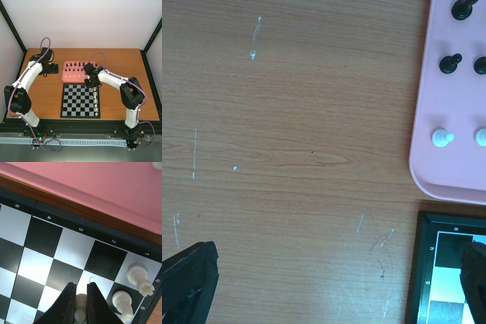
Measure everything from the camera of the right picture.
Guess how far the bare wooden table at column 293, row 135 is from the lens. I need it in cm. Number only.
25
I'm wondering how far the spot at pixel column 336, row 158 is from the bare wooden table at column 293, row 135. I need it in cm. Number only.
5
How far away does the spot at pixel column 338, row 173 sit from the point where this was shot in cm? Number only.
25
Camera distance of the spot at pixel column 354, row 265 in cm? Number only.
25
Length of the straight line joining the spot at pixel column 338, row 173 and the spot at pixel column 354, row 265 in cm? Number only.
9
